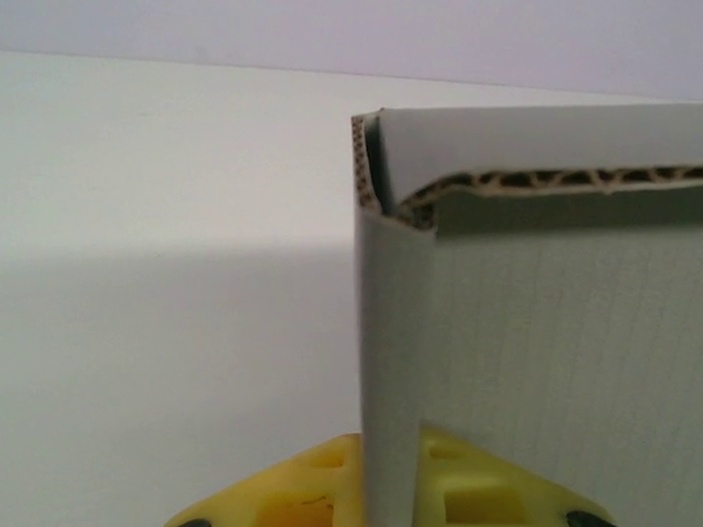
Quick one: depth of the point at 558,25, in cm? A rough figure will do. 54 cm
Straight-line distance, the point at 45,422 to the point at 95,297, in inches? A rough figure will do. 3 in
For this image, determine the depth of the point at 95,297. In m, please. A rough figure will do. 0.28 m
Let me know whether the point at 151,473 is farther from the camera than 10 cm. yes
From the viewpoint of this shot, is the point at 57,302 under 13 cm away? no
